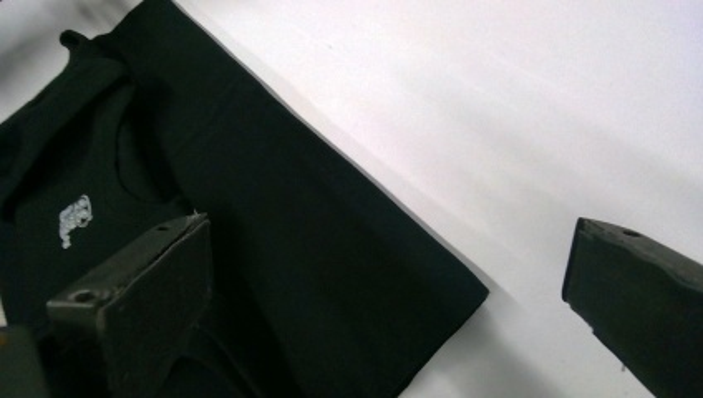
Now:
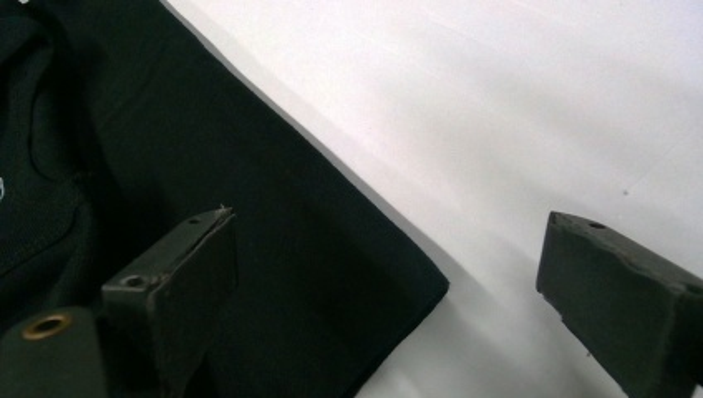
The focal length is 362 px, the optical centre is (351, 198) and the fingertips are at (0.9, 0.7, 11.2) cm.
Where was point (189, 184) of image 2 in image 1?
[259, 208]
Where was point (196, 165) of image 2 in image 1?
[265, 192]
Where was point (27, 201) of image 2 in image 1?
[123, 217]
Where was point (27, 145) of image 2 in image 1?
[115, 169]
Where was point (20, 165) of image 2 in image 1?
[109, 185]
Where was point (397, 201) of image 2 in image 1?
[439, 227]
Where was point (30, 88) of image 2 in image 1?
[115, 120]
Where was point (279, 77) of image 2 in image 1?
[334, 121]
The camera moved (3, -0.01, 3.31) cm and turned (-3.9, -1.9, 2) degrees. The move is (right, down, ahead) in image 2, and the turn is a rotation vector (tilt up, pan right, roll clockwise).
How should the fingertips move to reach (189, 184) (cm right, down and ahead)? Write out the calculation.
In image 1: (259, 208)
Lens distortion: small
With the camera's turn undone = (259, 208) rotated by (3.9, 1.9, -2) degrees = (272, 186)
Disparity in x = 272 - 189 = 83 px
Pixels from centre = 272 - 351 = -79 px
Depth = (focal length * move right - pixels from centre * move ahead) / disparity = (362 * 3 - (-79) * 3.31) / 83 = (1086 - (-261.49)) / 83 = 1347.49 / 83 = 16.2 cm
Right of the camera = (x - centre x) * depth / focal length = (189 - 351) * 16.2 / 362 = -7.2 cm
Down from the camera = (y - centre y) * depth / focal length = (184 - 198) * 16.2 / 362 = -0.6 cm
From the fingertips = (right, down, depth) - fingertips = (-7.2, -0.6, 16.2) - (0.9, 0.7, 11.2) = (-8.1, -1.3, 5.0) cm
Would the fingertips close on that exact spot? no
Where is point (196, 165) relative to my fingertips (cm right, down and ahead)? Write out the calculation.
In image 1: (265, 192)
Lens distortion: small
With the camera's turn undone = (265, 192) rotated by (3.9, 1.9, -2) degrees = (277, 170)
Disparity in x = 277 - 196 = 81 px
Pixels from centre = 277 - 351 = -74 px
Depth = (focal length * move right - pixels from centre * move ahead) / disparity = (362 * 3 - (-74) * 3.31) / 81 = (1086 - (-244.94)) / 81 = 1330.94 / 81 = 16.4 cm
Right of the camera = (x - centre x) * depth / focal length = (196 - 351) * 16.4 / 362 = -7.0 cm
Down from the camera = (y - centre y) * depth / focal length = (165 - 198) * 16.4 / 362 = -1.5 cm
From the fingertips = (right, down, depth) - fingertips = (-7.0, -1.5, 16.4) - (0.9, 0.7, 11.2) = (-7.9, -2.2, 5.2) cm
Would the fingertips close on that exact spot? no
